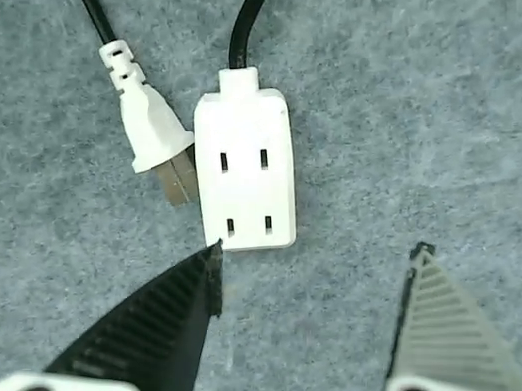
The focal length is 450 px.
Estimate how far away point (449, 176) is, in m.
0.153
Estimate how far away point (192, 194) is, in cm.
14.2
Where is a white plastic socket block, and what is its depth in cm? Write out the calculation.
Location: (242, 121)
Edge pixels: (237, 70), (252, 248)
Span in pixels = sqrt((252 - 237)**2 + (248 - 70)**2) = 179 px
Actual span ~ 5.5 cm
Depth = focal length * actual span / span in pixels = 450 * 5.5 / 179 = 13.8 cm
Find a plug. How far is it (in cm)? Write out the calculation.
Location: (157, 136)
Edge pixels: (137, 63), (178, 204)
Span in pixels = sqrt((178 - 137)**2 + (204 - 63)**2) = 147 px
Actual span ~ 4.5 cm
Depth = focal length * actual span / span in pixels = 450 * 4.5 / 147 = 13.8 cm
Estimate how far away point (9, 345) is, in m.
0.196
